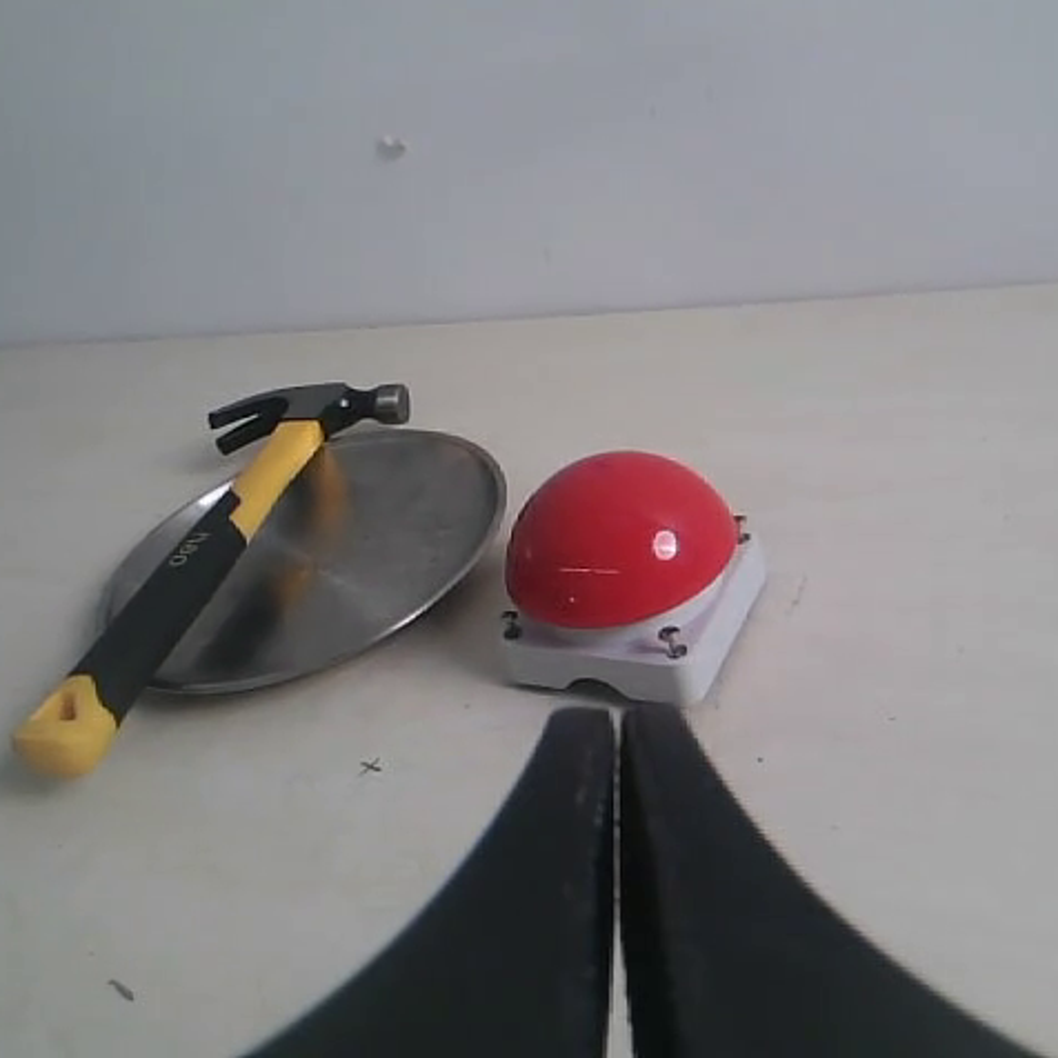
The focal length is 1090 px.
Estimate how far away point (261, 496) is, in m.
0.55
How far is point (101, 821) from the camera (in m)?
0.43
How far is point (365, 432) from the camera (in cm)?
63.1
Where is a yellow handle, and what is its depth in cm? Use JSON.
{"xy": [63, 741], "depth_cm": 42.5}
